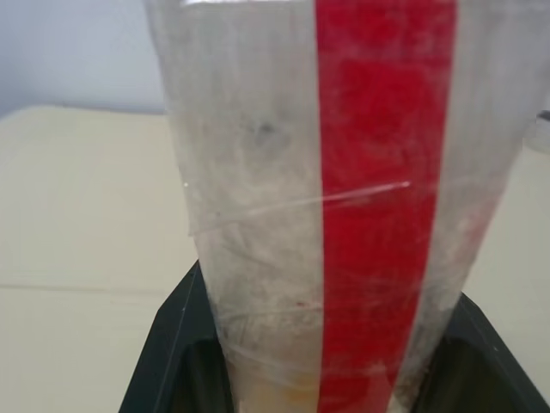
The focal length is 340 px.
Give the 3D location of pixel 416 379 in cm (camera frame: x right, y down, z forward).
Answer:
(2.7, 3.3, 6.5)

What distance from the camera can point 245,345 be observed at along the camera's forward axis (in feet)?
0.213

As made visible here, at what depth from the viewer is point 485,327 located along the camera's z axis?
0.064 meters

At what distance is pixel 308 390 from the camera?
6.3cm

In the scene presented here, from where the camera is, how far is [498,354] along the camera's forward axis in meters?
0.060

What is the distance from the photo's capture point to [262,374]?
0.064 m

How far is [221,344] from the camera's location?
64mm

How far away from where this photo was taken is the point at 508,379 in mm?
58

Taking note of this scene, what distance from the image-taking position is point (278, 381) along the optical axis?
0.063m

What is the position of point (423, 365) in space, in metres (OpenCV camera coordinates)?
(0.029, 0.030, 0.065)

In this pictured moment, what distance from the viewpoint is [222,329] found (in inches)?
2.56

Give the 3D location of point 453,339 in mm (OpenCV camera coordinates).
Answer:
(34, 25, 63)
